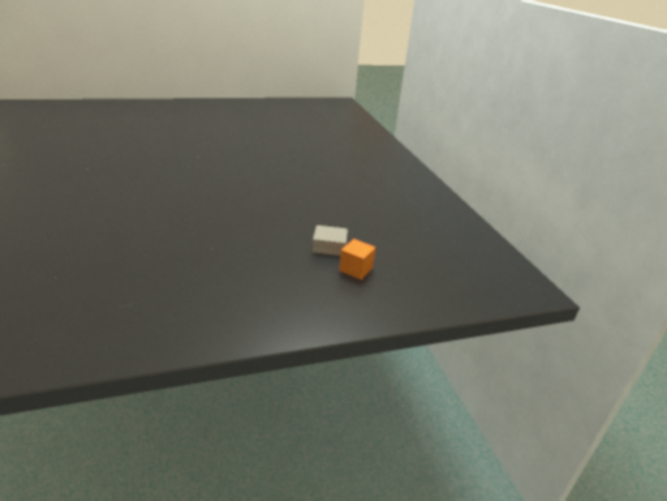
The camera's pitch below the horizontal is 33 degrees.
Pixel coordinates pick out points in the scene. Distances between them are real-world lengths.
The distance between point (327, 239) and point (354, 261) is 75 millimeters.
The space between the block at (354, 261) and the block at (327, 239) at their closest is 15 millimeters.
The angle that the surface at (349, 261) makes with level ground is 89 degrees.
